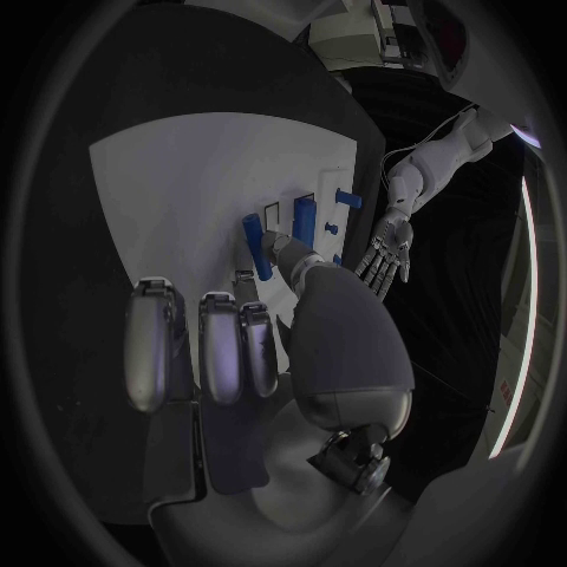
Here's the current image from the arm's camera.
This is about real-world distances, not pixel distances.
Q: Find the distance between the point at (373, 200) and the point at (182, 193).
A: 26.4 in.
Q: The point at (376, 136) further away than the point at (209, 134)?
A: Yep.
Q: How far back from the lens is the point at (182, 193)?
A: 3.7 in.
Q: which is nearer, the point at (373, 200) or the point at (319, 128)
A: The point at (319, 128).
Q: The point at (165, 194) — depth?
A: 3.3 in.
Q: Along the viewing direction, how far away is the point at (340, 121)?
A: 8.0 in.
